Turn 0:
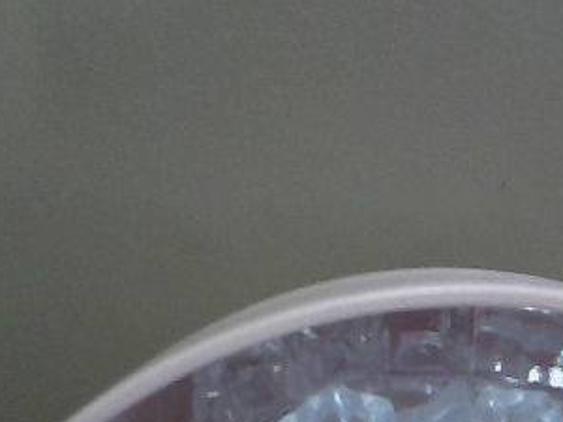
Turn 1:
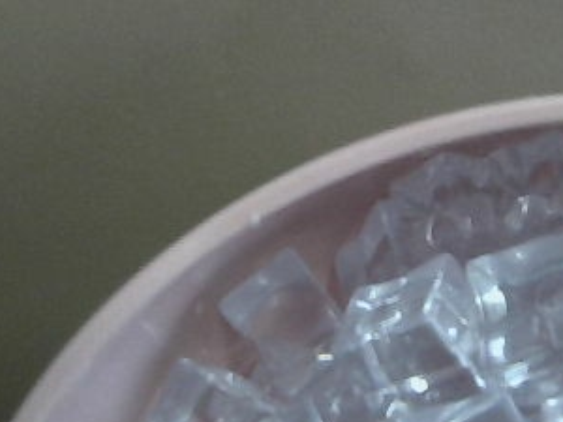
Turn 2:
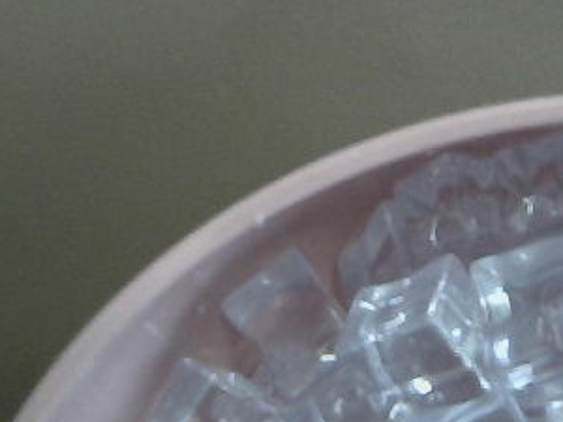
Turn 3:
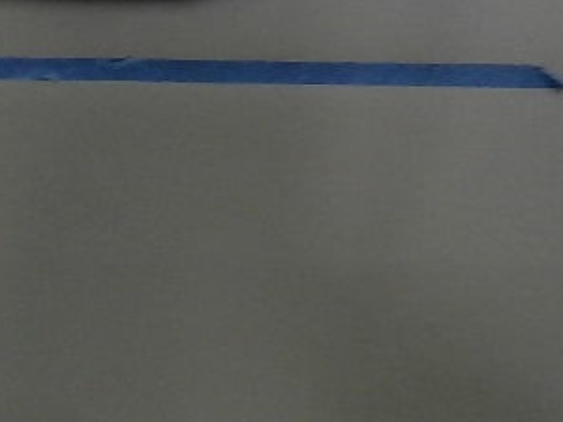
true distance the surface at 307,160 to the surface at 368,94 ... 4 centimetres
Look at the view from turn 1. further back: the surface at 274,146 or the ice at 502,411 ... the surface at 274,146
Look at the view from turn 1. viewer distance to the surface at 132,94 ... 21 centimetres
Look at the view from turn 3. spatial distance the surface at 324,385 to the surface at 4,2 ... 22 centimetres
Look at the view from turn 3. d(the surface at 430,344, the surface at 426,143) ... 9 centimetres
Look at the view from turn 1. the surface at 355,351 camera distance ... 17 centimetres
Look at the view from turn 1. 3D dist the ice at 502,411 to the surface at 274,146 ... 9 centimetres
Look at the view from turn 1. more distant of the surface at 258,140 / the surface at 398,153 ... the surface at 258,140
